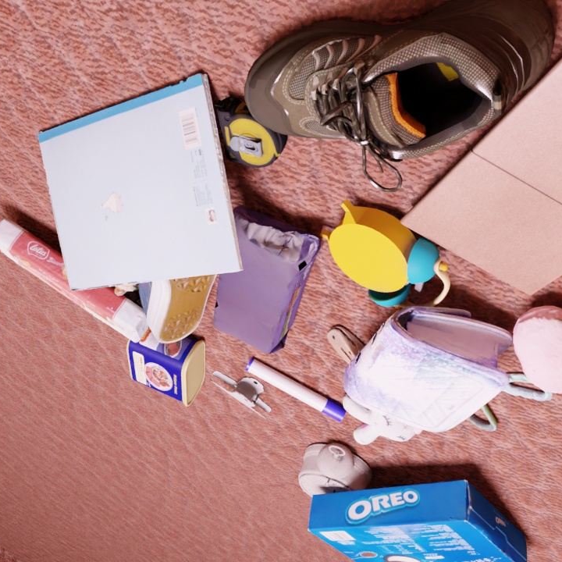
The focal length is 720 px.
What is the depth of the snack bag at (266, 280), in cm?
77.7
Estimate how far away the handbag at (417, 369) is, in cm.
73.2
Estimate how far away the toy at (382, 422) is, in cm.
88.8
